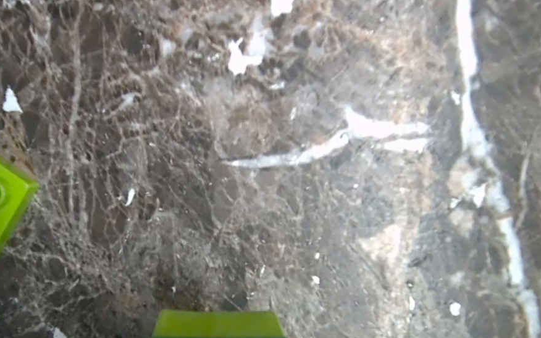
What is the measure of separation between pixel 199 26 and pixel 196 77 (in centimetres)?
1.6

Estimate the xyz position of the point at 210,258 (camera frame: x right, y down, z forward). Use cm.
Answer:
(-2.2, 3.1, 14.8)

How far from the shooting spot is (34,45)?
0.139 meters

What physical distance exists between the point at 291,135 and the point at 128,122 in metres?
0.057

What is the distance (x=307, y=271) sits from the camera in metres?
0.153

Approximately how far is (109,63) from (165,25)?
0.073ft

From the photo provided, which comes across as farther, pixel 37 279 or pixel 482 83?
pixel 482 83

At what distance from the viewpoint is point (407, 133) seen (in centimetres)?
15.8

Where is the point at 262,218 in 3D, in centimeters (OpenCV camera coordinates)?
(-0.4, 1.7, 15.0)

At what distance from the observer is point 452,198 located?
0.161m

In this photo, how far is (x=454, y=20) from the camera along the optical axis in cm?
16.0

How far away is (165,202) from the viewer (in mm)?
145

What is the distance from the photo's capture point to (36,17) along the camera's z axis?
0.455ft

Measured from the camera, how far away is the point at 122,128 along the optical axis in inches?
5.63

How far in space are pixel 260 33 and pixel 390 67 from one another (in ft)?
0.151

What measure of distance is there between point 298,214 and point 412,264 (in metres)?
0.046

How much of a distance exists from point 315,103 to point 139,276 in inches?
3.37

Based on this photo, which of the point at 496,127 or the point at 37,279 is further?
the point at 496,127

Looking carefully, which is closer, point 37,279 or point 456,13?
point 37,279

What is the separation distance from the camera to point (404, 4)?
157mm

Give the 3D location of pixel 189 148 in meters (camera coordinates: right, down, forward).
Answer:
(-0.029, -0.006, 0.146)
